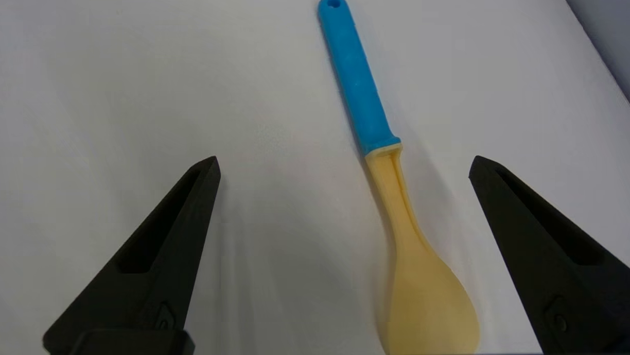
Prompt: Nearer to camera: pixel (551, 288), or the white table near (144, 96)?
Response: Pixel (551, 288).

